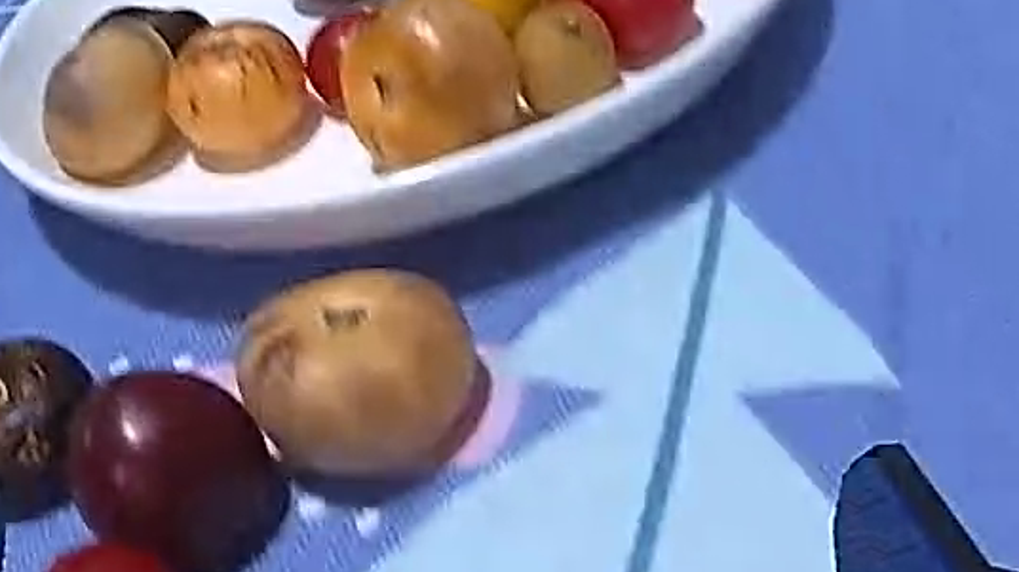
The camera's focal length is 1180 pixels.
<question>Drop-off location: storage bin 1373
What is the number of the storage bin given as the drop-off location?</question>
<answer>The storage bin number is 1373.</answer>
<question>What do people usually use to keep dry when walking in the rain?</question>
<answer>An umbrella or raincoat</answer>
<question>I need the width of the tan fruit at (362, 373). I need it in mm.</question>
<answer>~45 mm</answer>
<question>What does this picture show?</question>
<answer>It shows round, fruit-like objects in several colours, some in a white dish and others on a blue patterned cloth with a pale tree shape.</answer>
